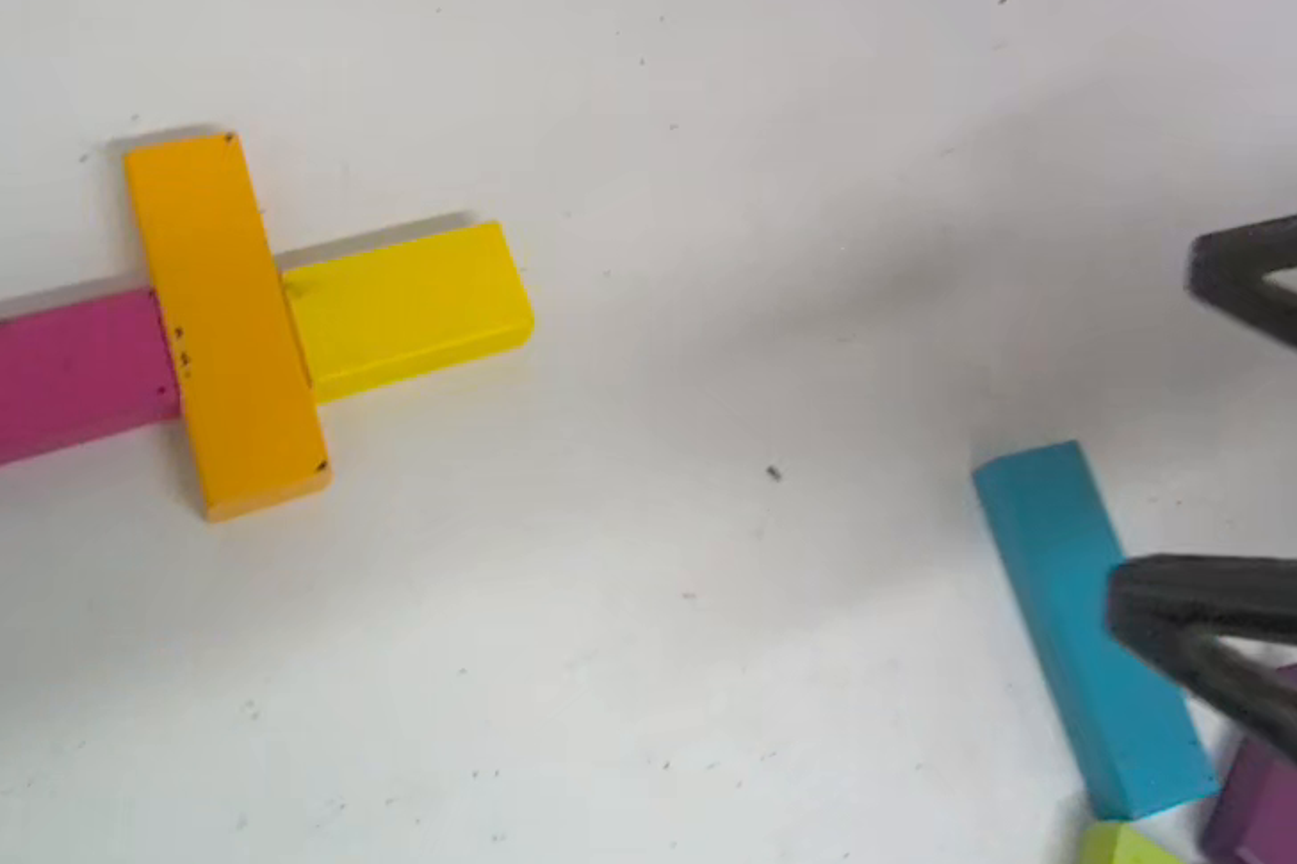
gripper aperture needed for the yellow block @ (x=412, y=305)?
~0.034 m.
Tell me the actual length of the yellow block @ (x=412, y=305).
~0.059 m.
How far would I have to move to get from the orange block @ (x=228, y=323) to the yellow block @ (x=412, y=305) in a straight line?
~0.045 m.
